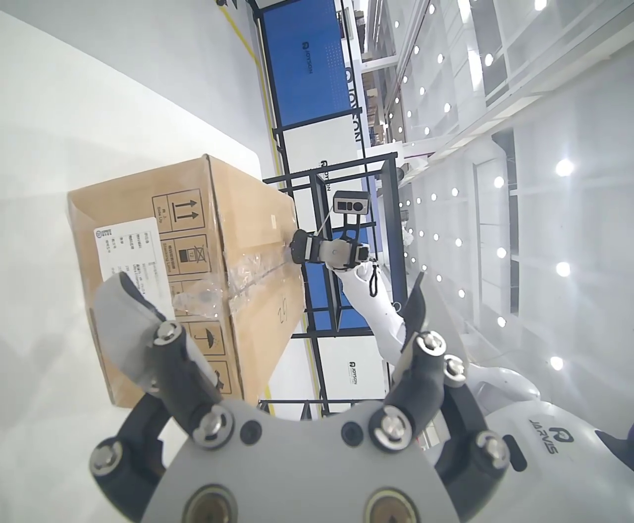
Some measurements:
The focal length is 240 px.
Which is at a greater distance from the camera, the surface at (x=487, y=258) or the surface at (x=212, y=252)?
surface at (x=487, y=258)
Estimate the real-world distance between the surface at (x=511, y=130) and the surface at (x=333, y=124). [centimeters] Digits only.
297
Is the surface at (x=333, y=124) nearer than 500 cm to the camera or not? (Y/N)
Y
